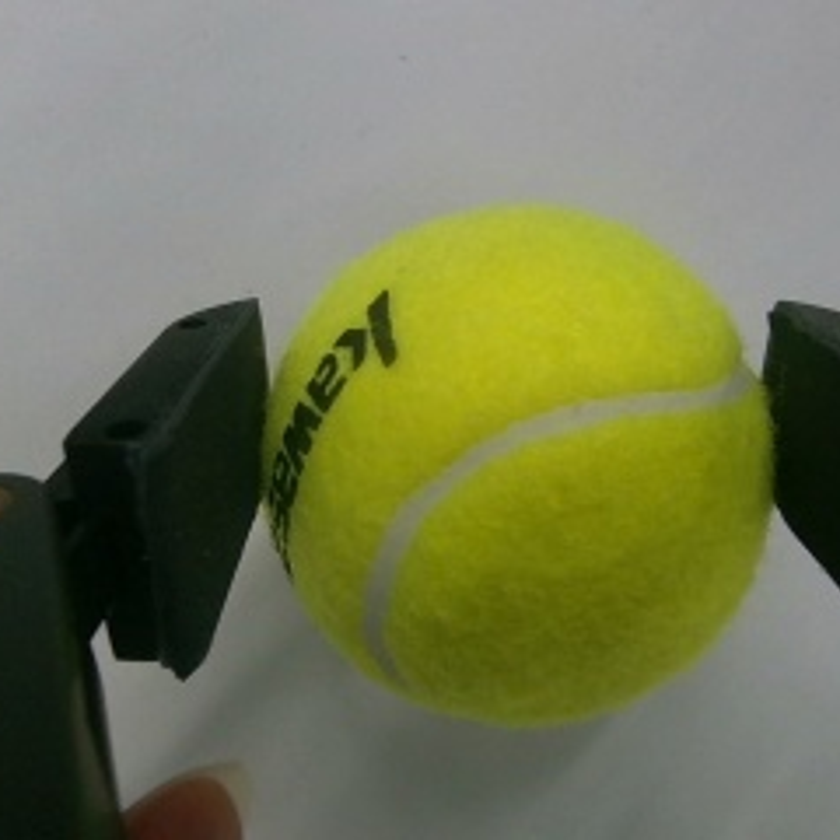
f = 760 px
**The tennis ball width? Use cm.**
The estimated width of the tennis ball is 5.5 centimetres.

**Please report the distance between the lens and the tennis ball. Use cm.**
The z-distance from the camera to the tennis ball is 6.6 centimetres.

